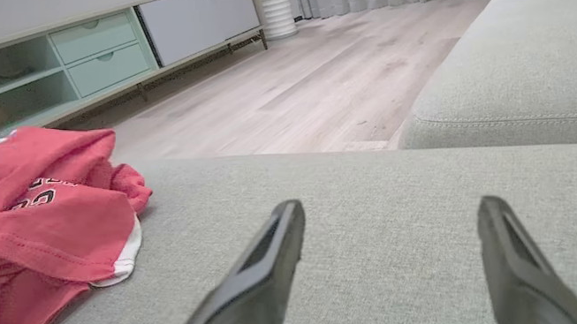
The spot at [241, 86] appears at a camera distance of 8 ft.
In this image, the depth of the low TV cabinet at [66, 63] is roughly 7 ft.
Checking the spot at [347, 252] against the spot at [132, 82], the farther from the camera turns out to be the spot at [132, 82].
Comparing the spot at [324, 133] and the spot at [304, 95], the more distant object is the spot at [304, 95].
